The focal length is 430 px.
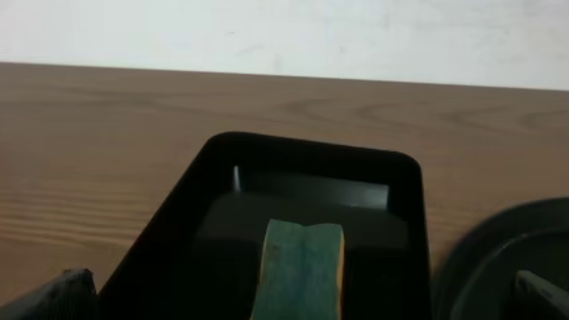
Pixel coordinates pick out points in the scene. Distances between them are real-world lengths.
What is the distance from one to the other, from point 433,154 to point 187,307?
289 mm

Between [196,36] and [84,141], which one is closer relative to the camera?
[84,141]

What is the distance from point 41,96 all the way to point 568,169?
627 millimetres

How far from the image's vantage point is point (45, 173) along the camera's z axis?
422 millimetres

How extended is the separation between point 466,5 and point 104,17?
492 millimetres

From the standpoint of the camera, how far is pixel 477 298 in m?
0.291

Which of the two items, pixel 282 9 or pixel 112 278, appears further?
pixel 282 9

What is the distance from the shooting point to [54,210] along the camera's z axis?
0.377 m

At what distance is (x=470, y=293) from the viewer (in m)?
0.295

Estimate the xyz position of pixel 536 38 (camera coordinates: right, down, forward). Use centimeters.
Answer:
(33.5, -16.1, 54.5)

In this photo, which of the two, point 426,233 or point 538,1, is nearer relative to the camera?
point 426,233

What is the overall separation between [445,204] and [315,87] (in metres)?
0.265

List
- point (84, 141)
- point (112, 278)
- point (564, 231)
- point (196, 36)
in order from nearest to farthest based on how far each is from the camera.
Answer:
point (112, 278)
point (564, 231)
point (84, 141)
point (196, 36)

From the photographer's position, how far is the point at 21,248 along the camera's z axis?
1.112 feet

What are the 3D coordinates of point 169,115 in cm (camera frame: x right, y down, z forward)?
(-13.8, -5.4, 51.8)

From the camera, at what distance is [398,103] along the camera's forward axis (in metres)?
0.544

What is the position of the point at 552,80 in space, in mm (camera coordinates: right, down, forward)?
(374, -110, 574)

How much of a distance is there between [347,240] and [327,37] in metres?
0.329

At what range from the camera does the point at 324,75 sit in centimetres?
60.7

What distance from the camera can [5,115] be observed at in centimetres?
52.0

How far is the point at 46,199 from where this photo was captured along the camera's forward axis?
0.387 m

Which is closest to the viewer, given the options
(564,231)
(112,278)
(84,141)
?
(112,278)

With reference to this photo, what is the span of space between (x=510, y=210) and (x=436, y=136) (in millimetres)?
145
